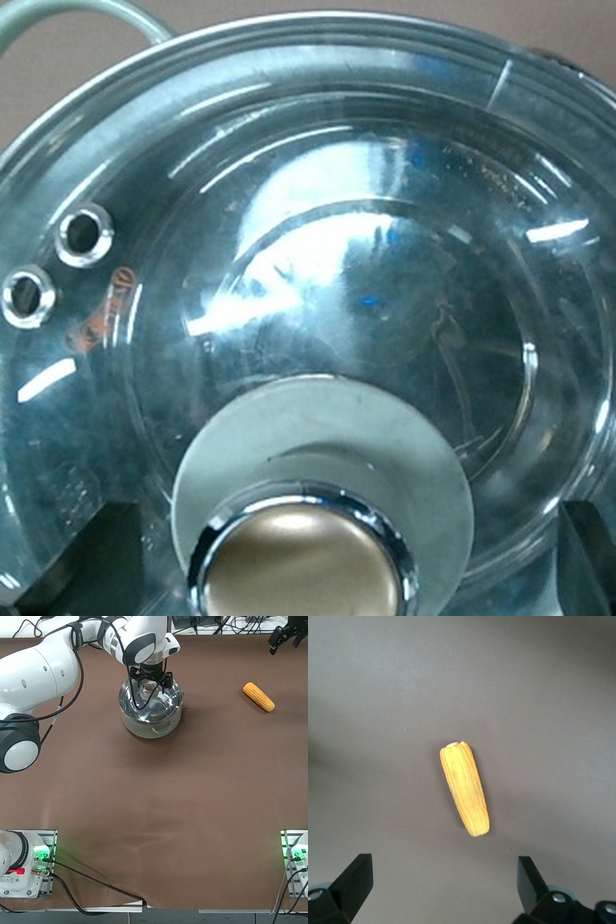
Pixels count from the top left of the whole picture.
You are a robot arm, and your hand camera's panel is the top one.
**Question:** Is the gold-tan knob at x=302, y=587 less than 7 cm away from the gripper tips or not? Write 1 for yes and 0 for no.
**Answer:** 1

